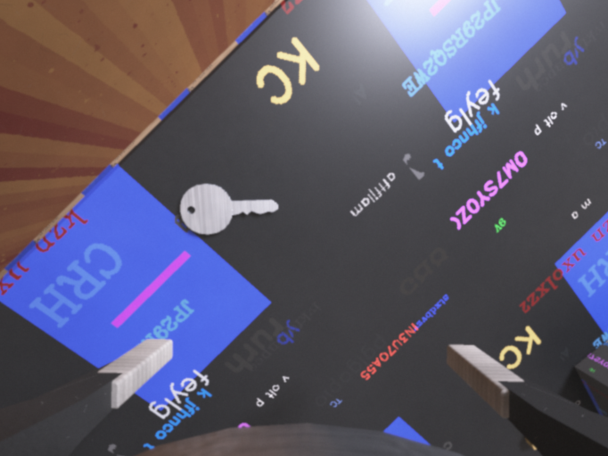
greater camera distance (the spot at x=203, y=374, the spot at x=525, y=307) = spot at x=525, y=307
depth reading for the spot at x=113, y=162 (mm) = 812
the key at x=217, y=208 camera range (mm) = 166
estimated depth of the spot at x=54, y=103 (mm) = 433
